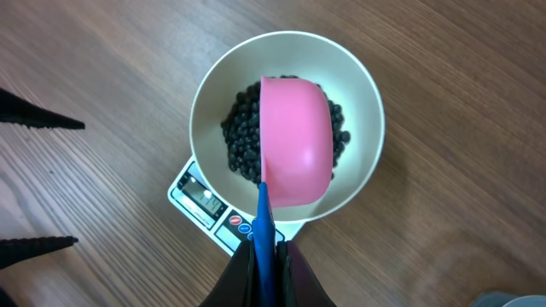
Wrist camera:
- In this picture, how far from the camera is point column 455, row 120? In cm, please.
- Around 31.3 centimetres.
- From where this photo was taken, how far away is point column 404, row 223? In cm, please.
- Around 31.2 centimetres.
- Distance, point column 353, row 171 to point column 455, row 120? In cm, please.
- Around 15.7 centimetres.
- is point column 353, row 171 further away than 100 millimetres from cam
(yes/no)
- Yes.
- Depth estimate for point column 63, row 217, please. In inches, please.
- Around 14.9 inches.
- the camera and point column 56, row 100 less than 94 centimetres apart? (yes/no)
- Yes.
